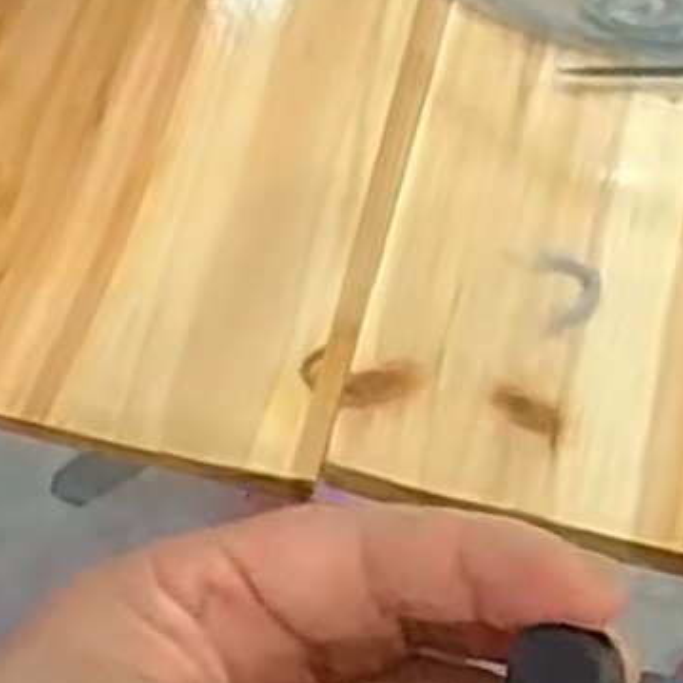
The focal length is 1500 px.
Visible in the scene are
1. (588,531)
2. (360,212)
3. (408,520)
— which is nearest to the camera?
(408,520)

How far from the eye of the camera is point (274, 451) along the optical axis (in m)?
0.357

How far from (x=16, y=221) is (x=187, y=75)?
0.202 ft

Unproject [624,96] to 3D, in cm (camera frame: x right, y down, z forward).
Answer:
(7.5, -6.5, 39.4)

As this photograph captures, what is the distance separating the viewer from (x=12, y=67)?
0.403 metres

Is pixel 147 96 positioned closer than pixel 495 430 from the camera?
No

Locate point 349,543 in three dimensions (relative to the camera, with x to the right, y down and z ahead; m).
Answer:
(0.001, 0.033, 0.251)

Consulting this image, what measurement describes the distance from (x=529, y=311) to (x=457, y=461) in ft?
0.141

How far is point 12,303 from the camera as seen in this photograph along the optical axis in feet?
1.224

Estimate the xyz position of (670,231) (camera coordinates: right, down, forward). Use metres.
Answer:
(0.082, -0.028, 0.376)

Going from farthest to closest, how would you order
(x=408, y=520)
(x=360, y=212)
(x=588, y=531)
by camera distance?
(x=360, y=212) > (x=588, y=531) > (x=408, y=520)

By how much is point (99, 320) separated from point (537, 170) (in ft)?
0.387

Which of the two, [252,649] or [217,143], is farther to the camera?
[217,143]

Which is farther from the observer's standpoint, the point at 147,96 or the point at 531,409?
the point at 147,96

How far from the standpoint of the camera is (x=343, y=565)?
250 millimetres

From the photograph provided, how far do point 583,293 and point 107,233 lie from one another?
120 mm

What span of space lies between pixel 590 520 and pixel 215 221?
12.0 centimetres

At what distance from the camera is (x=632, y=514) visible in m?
0.345

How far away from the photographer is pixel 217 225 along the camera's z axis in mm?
382

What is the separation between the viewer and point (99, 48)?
404 mm

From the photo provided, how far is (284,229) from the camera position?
0.382 meters

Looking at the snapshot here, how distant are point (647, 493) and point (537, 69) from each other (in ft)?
0.397

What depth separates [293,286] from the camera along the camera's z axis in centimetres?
37.4
